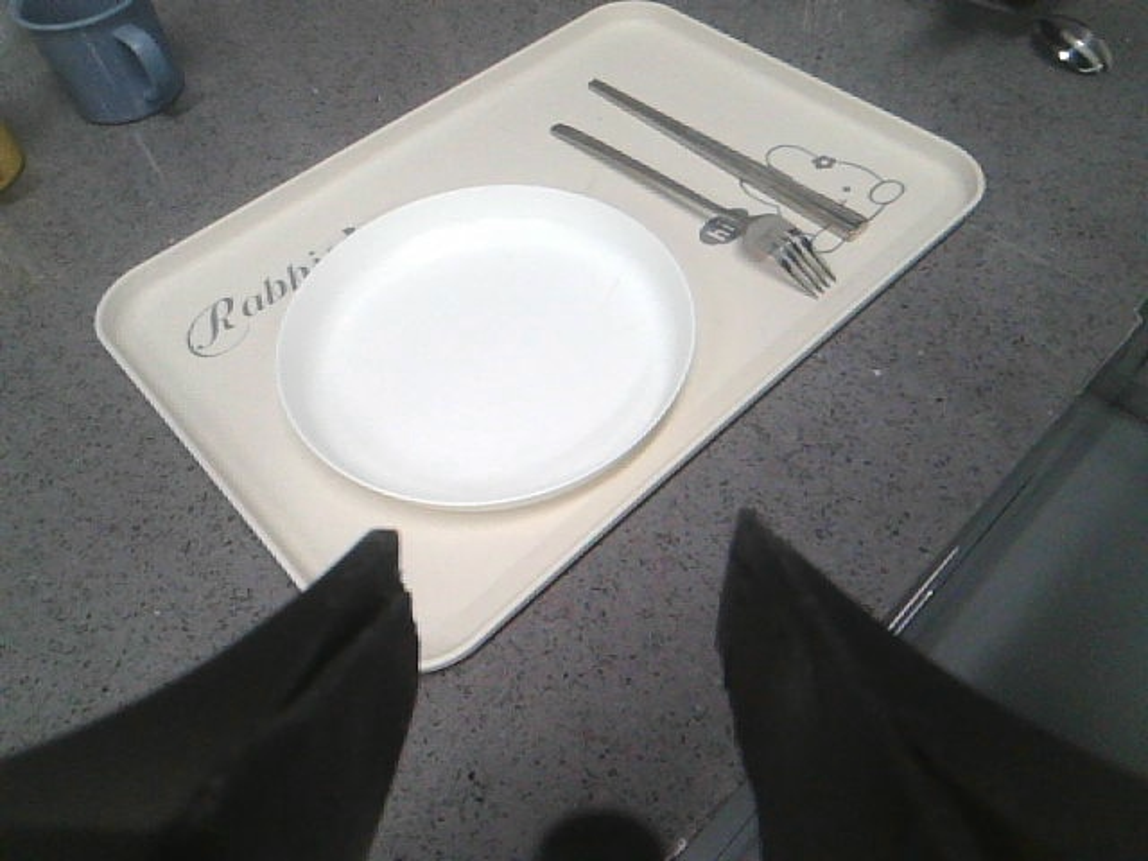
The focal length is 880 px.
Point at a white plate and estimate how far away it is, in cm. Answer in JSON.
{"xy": [488, 345], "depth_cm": 40.1}
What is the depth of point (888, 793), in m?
0.074
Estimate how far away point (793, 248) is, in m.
0.423
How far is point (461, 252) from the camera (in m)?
0.438
